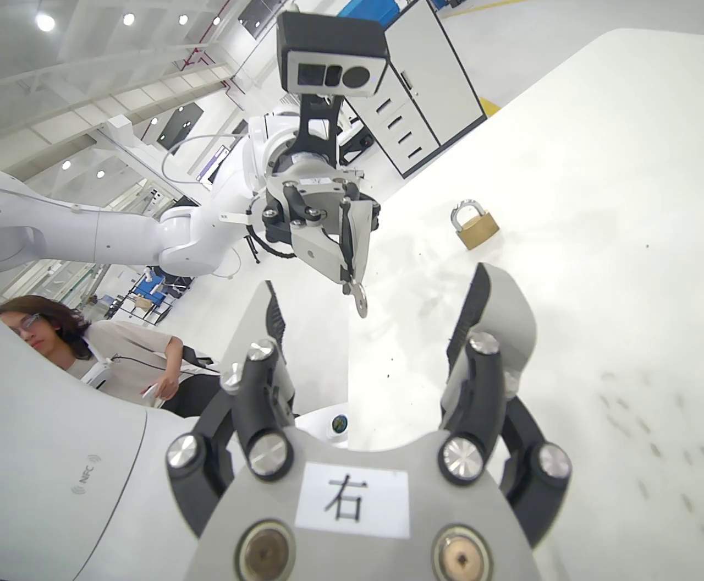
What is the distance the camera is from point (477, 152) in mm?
443

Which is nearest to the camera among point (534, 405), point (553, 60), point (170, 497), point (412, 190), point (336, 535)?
point (336, 535)

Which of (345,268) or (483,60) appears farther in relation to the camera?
(483,60)

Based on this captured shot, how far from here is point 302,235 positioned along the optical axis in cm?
16.9

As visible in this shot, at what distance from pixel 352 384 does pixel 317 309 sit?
5.967ft

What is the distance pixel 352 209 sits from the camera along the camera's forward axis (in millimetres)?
166

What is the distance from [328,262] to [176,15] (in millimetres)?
6401

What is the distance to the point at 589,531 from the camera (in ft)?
0.443

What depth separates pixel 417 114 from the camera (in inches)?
71.00

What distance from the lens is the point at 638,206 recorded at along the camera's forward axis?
218 millimetres

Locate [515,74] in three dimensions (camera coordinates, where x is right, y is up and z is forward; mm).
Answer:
(1233, 1593, 1984)

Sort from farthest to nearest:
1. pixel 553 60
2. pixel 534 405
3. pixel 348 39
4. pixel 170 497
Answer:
1. pixel 553 60
2. pixel 170 497
3. pixel 534 405
4. pixel 348 39

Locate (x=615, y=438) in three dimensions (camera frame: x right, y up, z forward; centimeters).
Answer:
(16.1, -10.3, 15.2)

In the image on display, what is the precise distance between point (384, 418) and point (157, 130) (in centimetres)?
699.8

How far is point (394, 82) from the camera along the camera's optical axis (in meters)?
1.655

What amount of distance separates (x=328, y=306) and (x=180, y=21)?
5761mm

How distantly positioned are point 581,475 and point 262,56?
695.2 cm

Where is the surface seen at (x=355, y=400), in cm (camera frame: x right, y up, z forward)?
(-0.3, -15.6, 32.7)

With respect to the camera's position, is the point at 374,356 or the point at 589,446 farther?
the point at 374,356

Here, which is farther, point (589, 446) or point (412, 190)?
point (412, 190)

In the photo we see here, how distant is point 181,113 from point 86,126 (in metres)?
2.200

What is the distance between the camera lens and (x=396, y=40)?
4.945ft

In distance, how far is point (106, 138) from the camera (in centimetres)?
345.9
